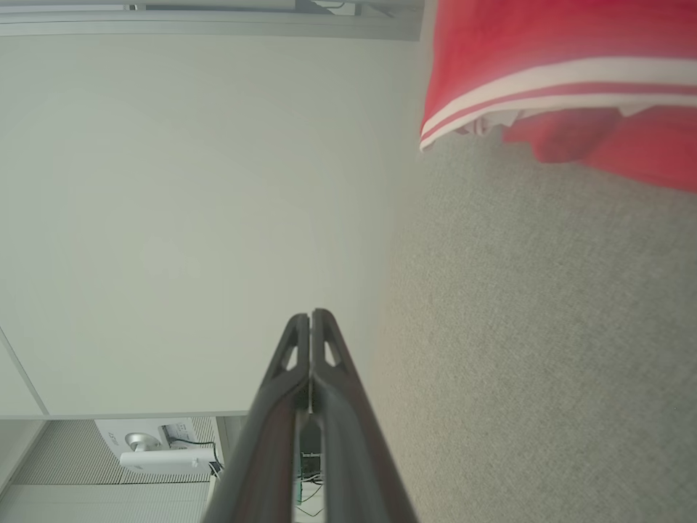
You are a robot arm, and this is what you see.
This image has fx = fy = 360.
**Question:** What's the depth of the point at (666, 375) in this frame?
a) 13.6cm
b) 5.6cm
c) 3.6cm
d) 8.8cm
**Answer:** a) 13.6cm

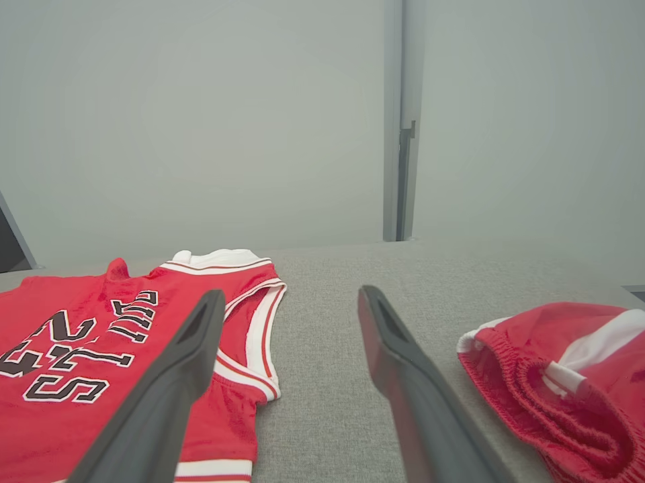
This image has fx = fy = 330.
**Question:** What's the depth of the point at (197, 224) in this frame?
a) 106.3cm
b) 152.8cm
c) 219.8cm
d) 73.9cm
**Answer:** d) 73.9cm

